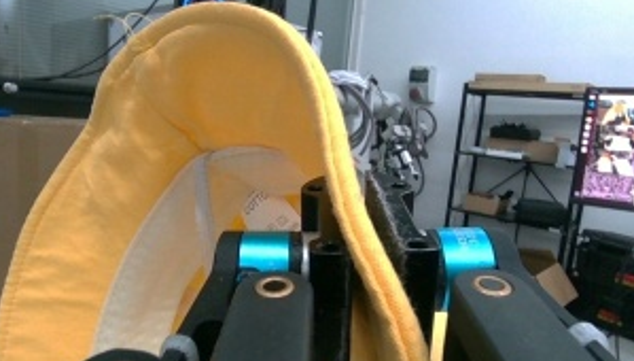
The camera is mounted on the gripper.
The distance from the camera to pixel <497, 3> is 306 centimetres.
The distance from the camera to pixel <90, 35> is 238 centimetres.
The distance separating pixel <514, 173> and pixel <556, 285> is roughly 94 centimetres.
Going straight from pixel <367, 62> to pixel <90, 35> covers 204 centimetres.
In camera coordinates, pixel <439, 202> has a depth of 332 centimetres.
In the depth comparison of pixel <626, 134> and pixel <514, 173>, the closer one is pixel <626, 134>.
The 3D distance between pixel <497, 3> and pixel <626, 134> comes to 195 centimetres.
